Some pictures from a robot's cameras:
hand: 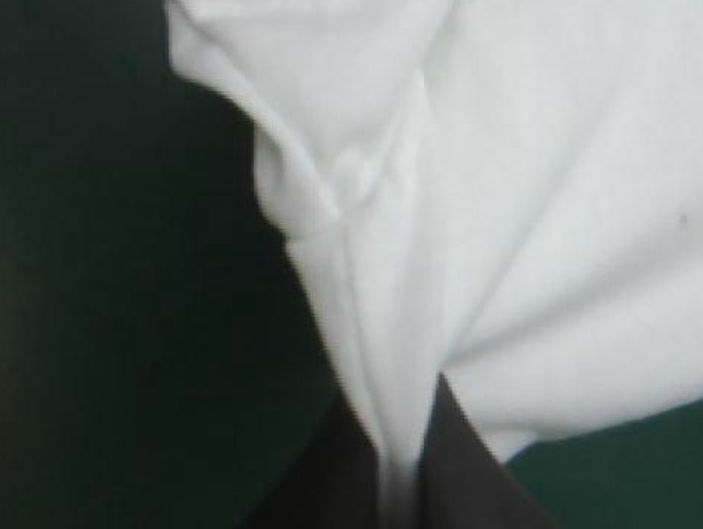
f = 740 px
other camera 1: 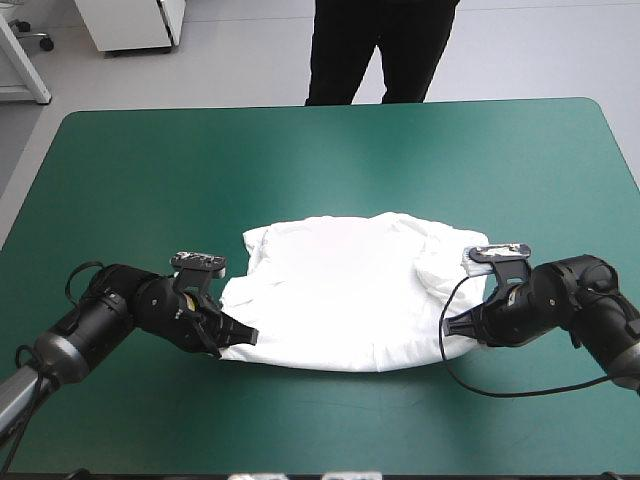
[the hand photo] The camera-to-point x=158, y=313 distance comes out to 17.4 cm.
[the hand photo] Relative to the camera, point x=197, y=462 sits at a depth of 18.2 cm.
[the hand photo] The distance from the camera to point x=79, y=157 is 16.5 cm.
